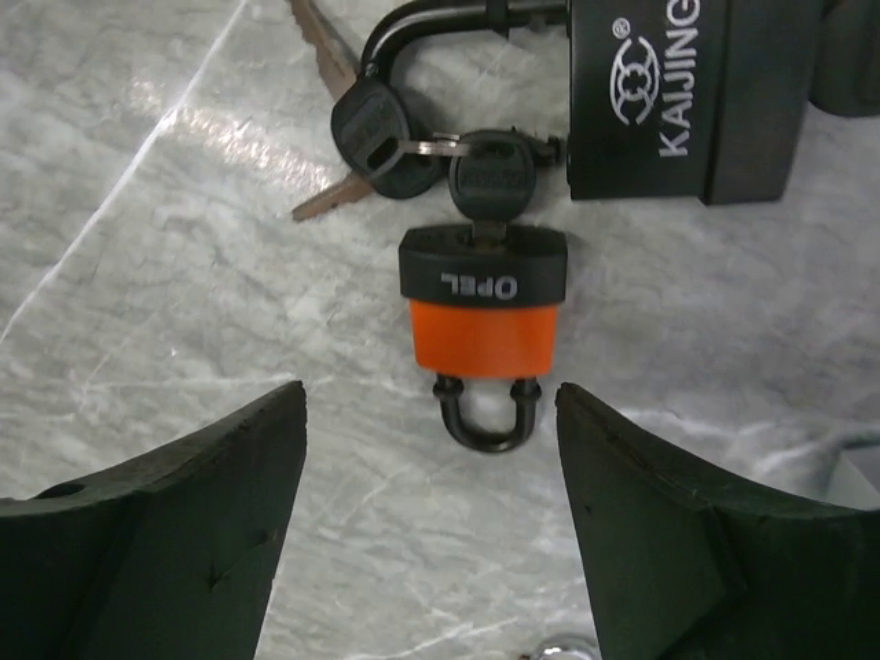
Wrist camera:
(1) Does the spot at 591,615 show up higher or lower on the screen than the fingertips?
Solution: lower
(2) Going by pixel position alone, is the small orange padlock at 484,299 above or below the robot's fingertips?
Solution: above
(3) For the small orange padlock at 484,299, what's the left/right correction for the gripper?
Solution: 1.4 cm right
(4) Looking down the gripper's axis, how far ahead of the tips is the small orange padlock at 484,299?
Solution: 1.7 cm
